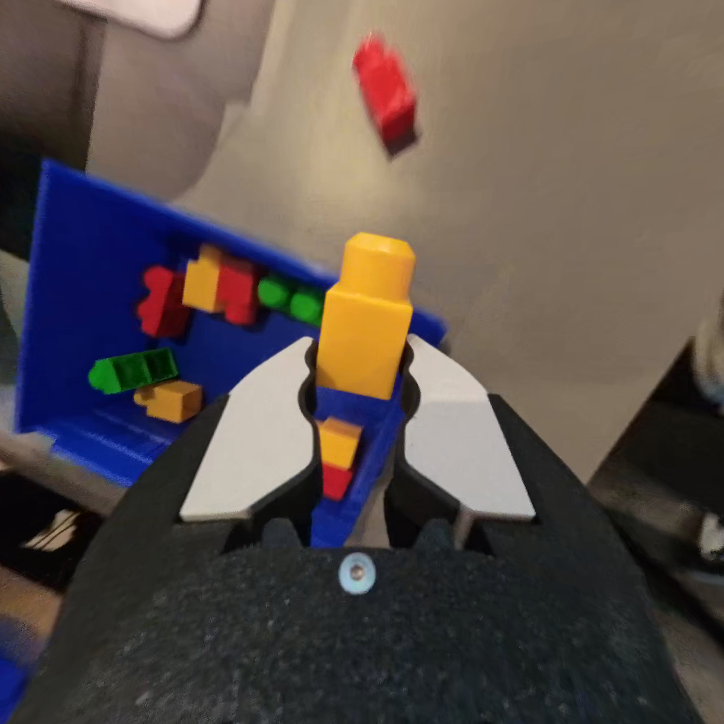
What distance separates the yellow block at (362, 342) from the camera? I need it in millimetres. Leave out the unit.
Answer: 114
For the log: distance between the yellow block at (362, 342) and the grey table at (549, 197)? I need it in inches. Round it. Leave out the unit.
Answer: 10
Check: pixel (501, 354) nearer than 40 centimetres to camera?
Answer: yes
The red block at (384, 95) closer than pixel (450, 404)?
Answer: no
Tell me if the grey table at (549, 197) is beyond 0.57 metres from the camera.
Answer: no
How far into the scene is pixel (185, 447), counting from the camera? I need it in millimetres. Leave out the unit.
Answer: 75
